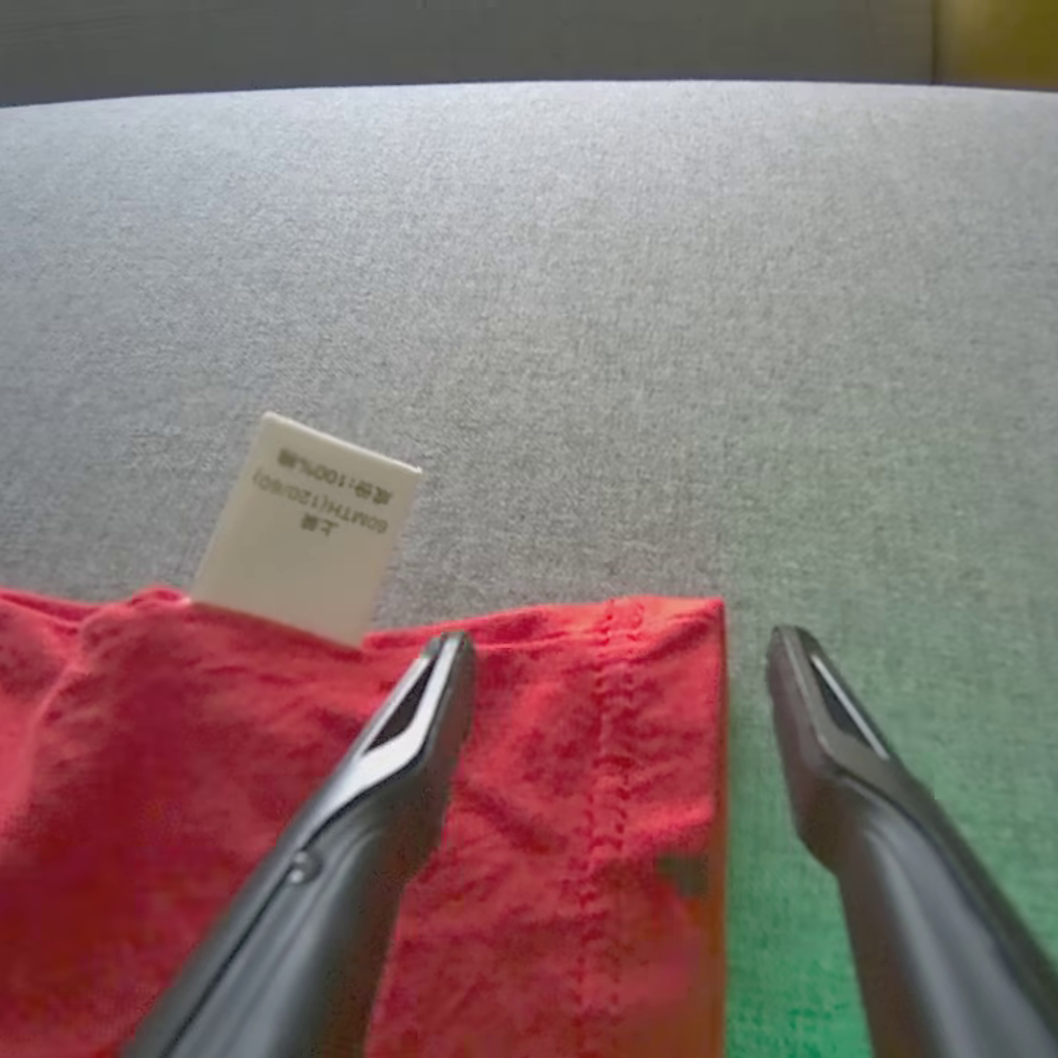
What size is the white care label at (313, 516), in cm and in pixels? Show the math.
Actual span ~ 3.2 cm
Endpoints: (275, 620), (342, 440)
Span in pixels = sqrt((342 - 275)**2 + (620 - 440)**2) = 192 px
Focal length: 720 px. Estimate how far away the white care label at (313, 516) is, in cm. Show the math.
Depth = focal length * actual span / span in pixels = 720 * 3.2 / 192 = 12.0 cm
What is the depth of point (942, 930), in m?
0.061
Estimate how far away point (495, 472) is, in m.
0.142
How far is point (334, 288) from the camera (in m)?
0.172
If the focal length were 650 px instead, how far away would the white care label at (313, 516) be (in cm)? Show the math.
Depth = focal length * actual span / span in pixels = 650 * 3.2 / 192 = 10.8 cm
